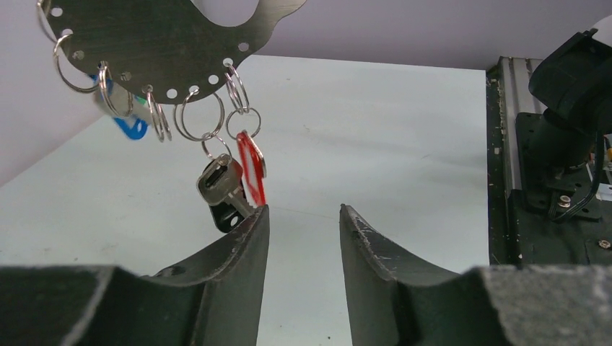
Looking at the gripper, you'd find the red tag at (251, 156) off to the left in this shot.
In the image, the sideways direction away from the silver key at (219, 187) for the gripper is right.
